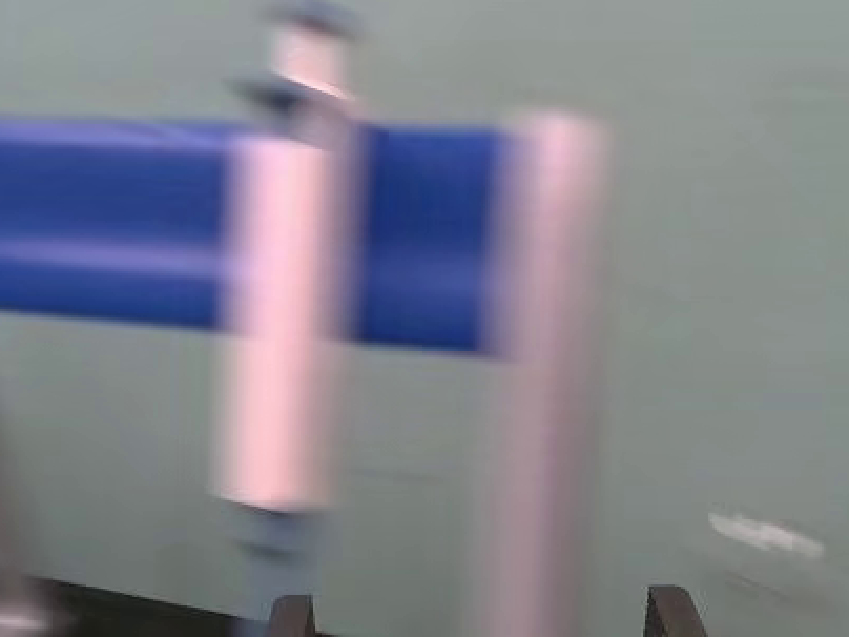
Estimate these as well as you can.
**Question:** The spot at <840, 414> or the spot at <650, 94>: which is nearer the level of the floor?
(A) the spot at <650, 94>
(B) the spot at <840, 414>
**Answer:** (B)

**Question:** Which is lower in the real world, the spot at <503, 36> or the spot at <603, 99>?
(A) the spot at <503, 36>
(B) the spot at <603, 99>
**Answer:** (B)

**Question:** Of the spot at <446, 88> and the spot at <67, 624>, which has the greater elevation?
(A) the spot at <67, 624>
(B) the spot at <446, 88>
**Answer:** (B)

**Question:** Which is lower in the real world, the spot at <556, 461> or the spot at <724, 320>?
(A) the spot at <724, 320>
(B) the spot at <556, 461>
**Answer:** (A)

